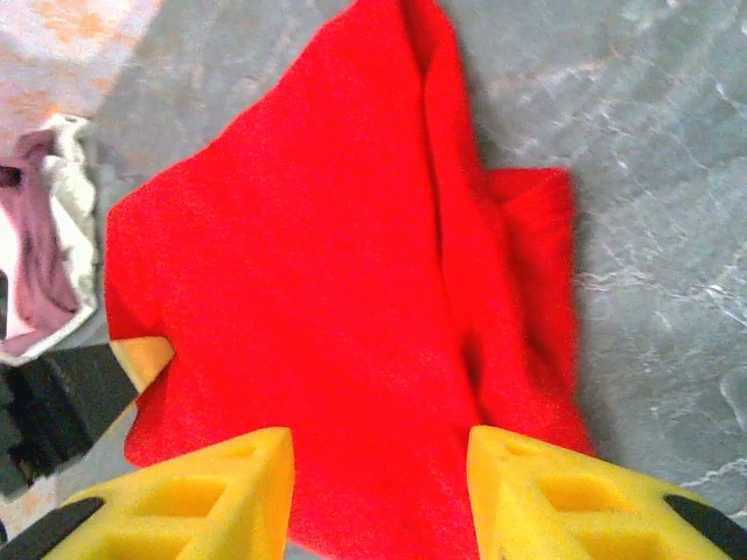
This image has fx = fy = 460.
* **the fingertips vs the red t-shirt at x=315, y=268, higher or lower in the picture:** Lower
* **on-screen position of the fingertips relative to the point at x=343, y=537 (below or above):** Above
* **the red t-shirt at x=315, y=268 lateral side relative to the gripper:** Left
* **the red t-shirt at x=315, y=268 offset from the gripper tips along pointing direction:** 4.6 inches
